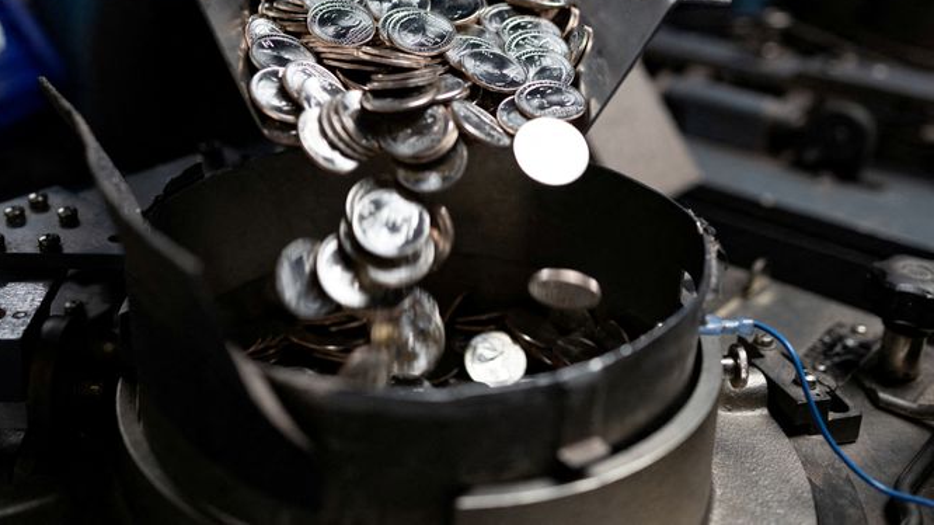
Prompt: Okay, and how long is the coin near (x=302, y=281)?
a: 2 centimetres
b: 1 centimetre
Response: a: 2 centimetres

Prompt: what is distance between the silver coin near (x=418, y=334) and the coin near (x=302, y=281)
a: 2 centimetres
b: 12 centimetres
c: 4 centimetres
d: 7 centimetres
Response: c: 4 centimetres

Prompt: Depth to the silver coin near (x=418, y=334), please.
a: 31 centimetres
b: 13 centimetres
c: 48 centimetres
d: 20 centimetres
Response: c: 48 centimetres

